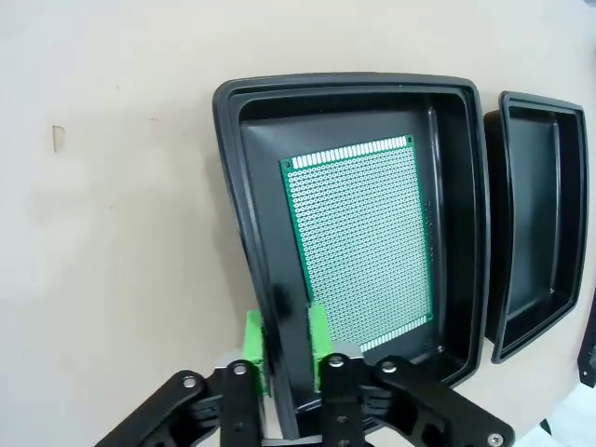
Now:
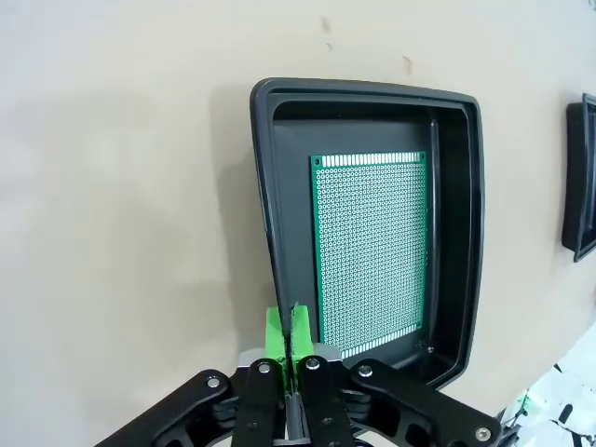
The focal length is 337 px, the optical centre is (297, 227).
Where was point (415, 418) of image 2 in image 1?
on the gripper
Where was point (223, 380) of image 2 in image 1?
on the gripper
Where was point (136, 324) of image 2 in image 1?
out of view
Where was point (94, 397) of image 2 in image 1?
out of view
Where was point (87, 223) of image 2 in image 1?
out of view
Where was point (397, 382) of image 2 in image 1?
on the gripper
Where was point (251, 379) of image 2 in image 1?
on the gripper
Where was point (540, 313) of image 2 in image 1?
hidden
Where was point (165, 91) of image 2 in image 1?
out of view
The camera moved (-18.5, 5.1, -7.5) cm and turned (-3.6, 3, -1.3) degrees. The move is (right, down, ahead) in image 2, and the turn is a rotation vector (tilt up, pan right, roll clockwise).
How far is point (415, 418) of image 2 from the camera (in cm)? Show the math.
Same point in image 1: it moves with the camera, so can't triangulate
Estimated depth ≈ 8.1 cm
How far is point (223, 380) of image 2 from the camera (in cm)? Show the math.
Same point in image 1: it moves with the camera, so can't triangulate
Estimated depth ≈ 9.8 cm
